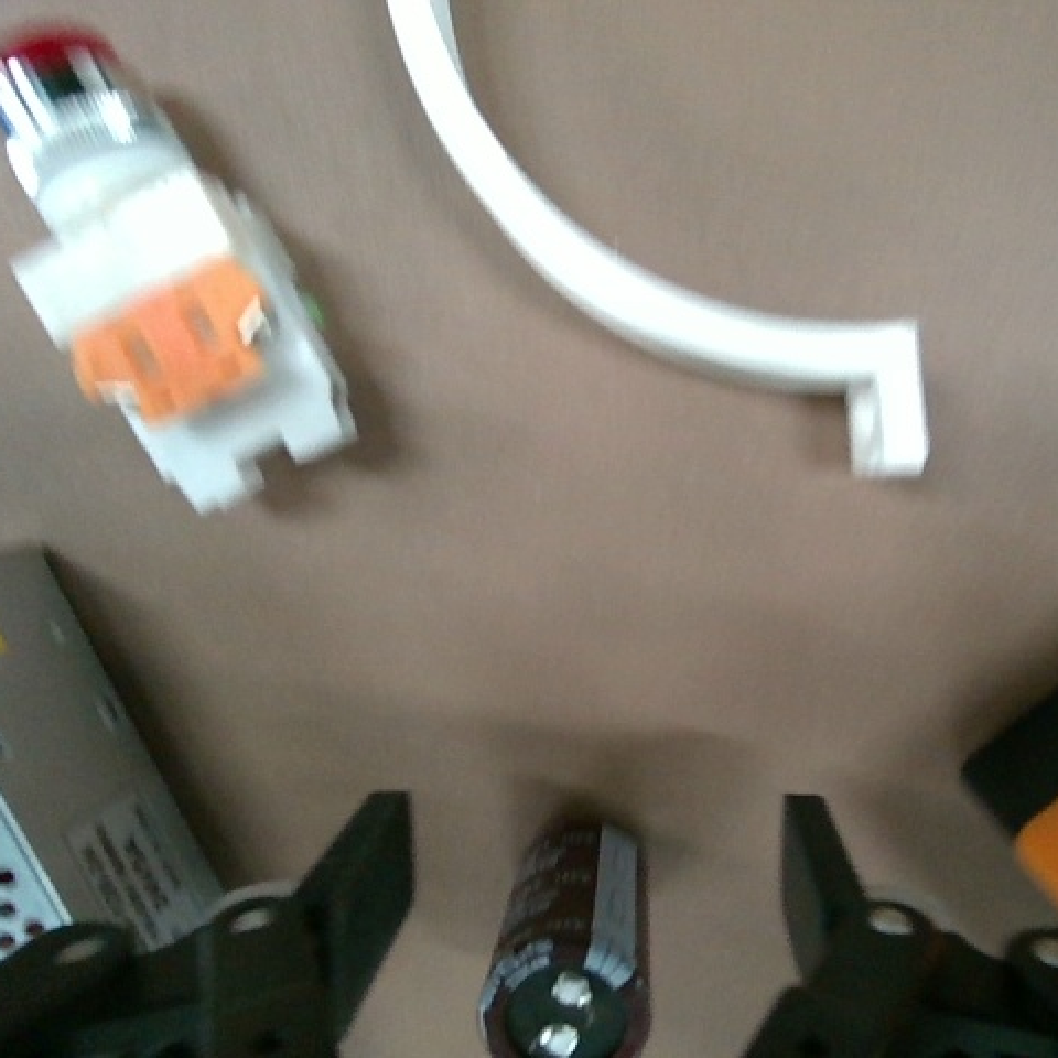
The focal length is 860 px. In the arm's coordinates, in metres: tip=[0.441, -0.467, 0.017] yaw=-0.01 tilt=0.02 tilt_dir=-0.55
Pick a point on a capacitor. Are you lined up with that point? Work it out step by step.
Capacitor: pixel (565, 992)
Where the gripper would land: (594, 861)
Error right in the image: about -0.004 m
Error up in the image: about -0.010 m
Image right, in the arm's axes = (cos(yaw), sin(yaw)) = (cos(-0.01), sin(-0.01)) = (1.000, -0.010)
Image up, in the arm's axes = (-sin(yaw), cos(yaw)) = (0.010, 1.000)
Move = error right * image right + error up * image up = -0.004 * (1.000, -0.010) + (-0.010) * (0.010, 1.000) = (-0.004, -0.010) m
Goal = tip + move = (0.441, -0.467) + (-0.004, -0.010) = (0.437, -0.477) m
Length of the move = sqrt((-0.004)^2 + (-0.010)^2) = 0.011 m
Lined up (within 0.02 m)? 0.011 < 0.02, so yes
